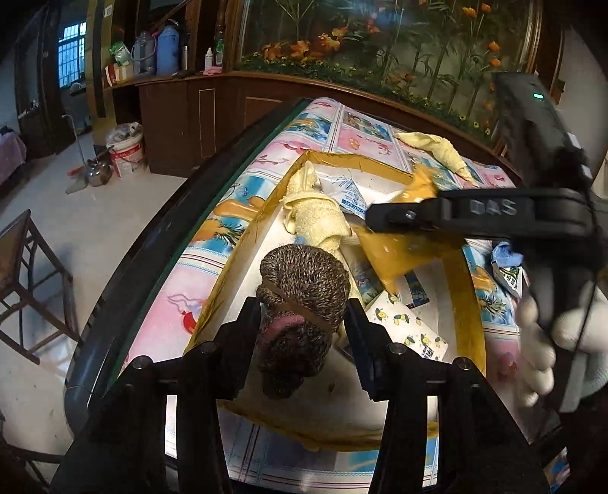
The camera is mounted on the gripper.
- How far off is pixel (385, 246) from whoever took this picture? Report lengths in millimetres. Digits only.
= 155
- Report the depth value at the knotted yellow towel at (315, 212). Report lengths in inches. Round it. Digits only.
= 7
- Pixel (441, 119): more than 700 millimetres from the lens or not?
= Yep.
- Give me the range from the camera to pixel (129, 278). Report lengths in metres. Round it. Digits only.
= 0.16
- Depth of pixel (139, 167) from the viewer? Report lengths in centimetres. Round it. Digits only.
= 136
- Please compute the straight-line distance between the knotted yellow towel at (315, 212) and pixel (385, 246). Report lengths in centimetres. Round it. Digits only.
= 6
